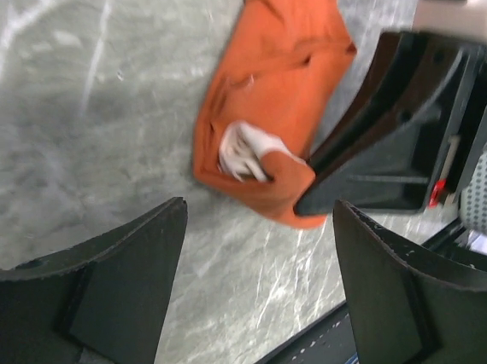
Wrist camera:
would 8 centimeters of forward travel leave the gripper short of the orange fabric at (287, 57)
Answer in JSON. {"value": true}
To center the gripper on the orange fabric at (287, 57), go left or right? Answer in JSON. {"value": "right"}
